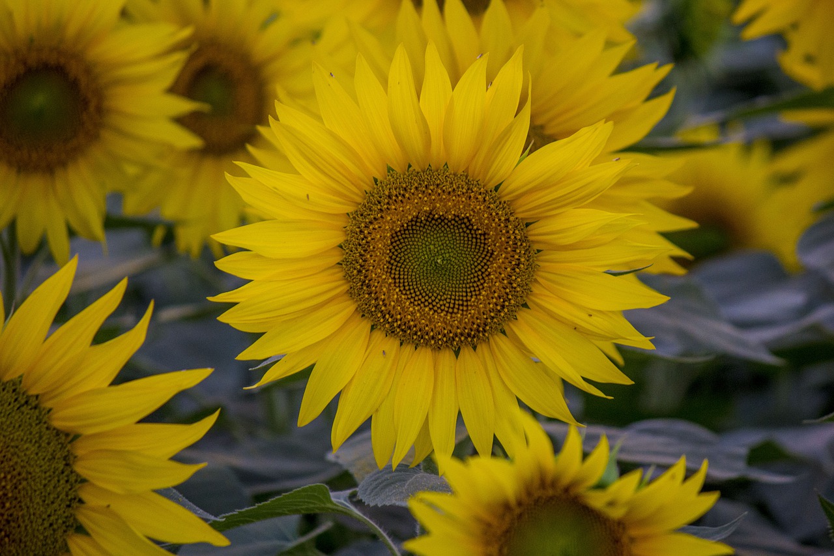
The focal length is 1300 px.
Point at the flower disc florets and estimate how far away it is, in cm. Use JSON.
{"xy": [437, 258], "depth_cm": 61.4}
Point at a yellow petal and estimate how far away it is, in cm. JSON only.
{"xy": [121, 402], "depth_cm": 55.8}
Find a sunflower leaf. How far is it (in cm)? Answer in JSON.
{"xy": [301, 506], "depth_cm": 57.8}
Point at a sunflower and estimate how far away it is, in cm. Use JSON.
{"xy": [432, 259], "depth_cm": 61.4}
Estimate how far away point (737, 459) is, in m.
0.688
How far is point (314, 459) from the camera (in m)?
0.721
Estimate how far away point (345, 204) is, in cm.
60.2
